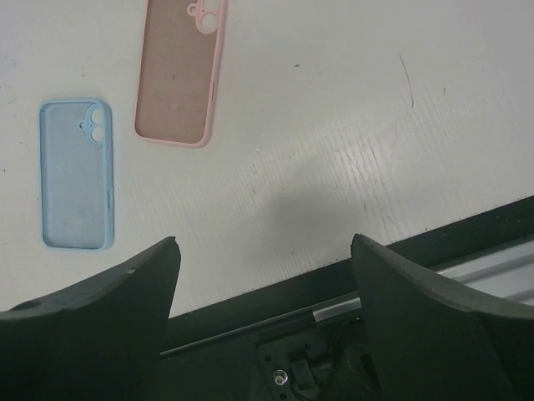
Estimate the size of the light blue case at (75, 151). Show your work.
Physical span ≈ 15.1 cm
Opposite edges: (74, 99), (78, 248)
Span in pixels = √((78 - 74)² + (248 - 99)²) = 149 px
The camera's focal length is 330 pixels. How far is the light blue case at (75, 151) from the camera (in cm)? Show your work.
Distance = focal length · physical span / span in pixels = 330 · 15.1 / 149 = 33.4 cm
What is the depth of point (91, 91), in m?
0.319
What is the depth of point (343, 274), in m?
0.301
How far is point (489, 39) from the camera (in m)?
0.269
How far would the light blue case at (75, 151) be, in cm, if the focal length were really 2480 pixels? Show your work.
Distance = focal length · physical span / span in pixels = 2480 · 15.1 / 149 = 251.3 cm
